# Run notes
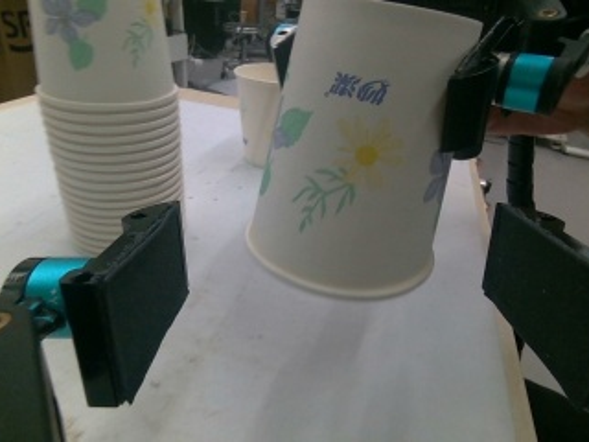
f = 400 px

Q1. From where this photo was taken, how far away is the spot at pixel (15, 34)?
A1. 208.0 cm

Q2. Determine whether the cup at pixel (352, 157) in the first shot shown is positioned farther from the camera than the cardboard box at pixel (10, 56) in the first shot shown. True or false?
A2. false

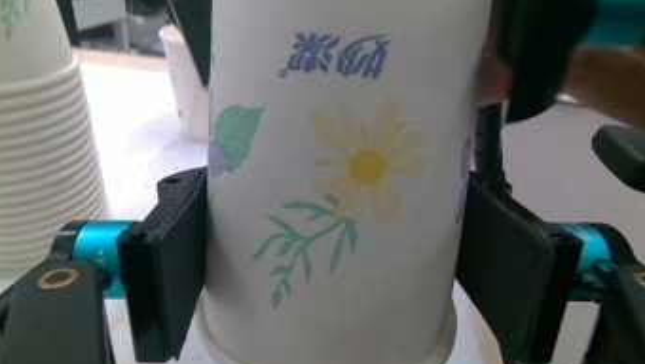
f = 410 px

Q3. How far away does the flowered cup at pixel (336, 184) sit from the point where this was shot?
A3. 7.3 cm

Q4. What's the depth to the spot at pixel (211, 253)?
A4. 8.8 cm

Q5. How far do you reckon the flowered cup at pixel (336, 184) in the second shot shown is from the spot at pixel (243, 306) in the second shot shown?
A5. 3.2 cm

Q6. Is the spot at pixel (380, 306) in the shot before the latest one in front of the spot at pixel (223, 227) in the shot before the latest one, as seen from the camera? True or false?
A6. true

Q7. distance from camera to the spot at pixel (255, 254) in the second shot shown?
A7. 7.8 cm

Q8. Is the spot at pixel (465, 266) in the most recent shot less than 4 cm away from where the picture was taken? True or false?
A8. false

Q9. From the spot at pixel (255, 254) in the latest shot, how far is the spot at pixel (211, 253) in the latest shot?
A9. 1.5 cm

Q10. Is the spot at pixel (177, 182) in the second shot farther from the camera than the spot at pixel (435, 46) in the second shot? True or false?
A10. true

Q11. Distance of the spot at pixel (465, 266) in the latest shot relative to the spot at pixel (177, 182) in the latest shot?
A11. 6.9 cm

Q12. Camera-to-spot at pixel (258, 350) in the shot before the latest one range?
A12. 19.6 cm

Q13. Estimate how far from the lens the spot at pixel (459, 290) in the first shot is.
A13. 24.8 cm

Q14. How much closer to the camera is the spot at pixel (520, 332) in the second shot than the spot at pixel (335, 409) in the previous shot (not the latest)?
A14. 9.4 cm

